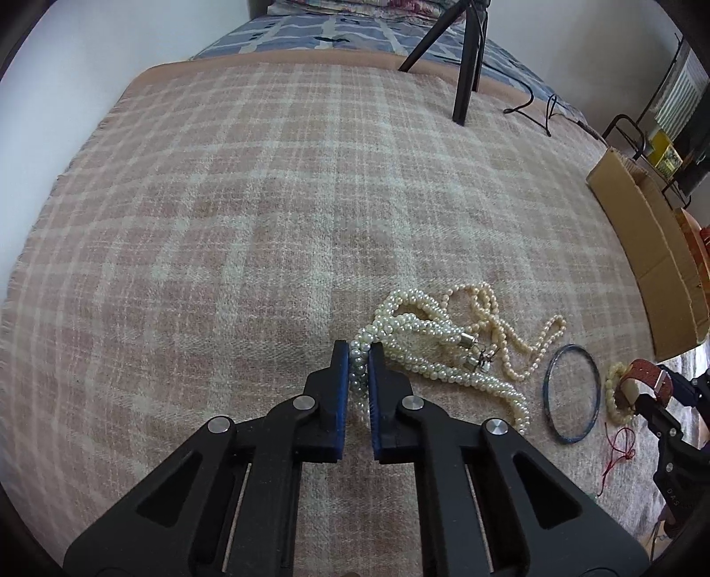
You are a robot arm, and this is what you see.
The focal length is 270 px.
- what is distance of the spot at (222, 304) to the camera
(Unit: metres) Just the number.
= 0.132
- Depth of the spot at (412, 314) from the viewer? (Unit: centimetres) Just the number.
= 13.4
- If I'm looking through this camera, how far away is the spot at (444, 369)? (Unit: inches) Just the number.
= 5.1
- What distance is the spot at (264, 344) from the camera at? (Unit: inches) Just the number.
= 5.0
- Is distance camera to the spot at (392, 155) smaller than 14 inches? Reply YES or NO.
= YES
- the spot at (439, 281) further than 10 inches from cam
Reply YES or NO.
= NO
